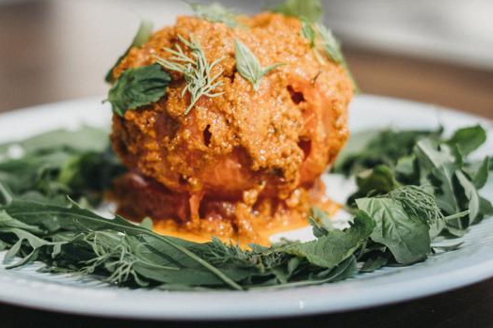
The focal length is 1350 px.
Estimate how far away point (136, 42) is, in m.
0.487
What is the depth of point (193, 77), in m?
0.460
